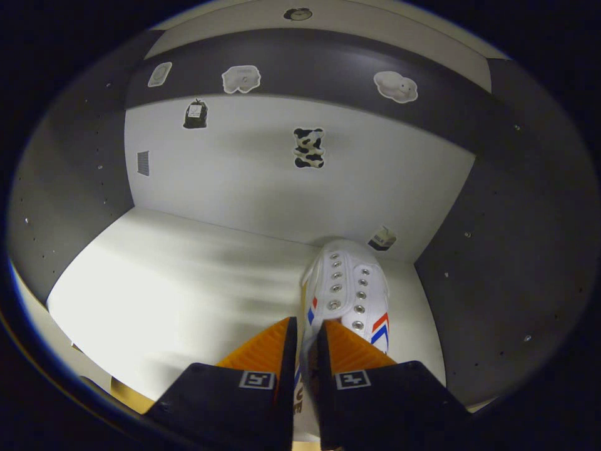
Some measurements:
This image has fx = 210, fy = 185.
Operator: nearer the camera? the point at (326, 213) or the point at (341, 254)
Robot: The point at (341, 254).
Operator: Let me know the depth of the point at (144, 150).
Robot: Approx. 7.8 inches.
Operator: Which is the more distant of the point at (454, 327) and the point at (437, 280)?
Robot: The point at (437, 280).
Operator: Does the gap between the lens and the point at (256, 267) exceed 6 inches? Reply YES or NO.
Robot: YES.
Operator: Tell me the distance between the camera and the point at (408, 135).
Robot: Approx. 6.6 inches.
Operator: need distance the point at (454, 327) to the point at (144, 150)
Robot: Approx. 18.2 inches.
